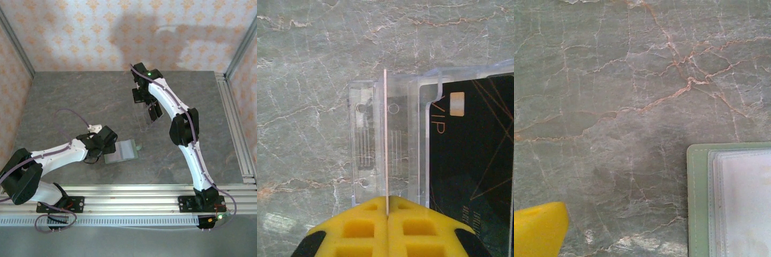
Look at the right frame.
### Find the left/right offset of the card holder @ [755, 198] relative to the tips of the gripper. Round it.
right by 5 centimeters

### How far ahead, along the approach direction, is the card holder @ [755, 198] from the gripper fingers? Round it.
3 centimeters

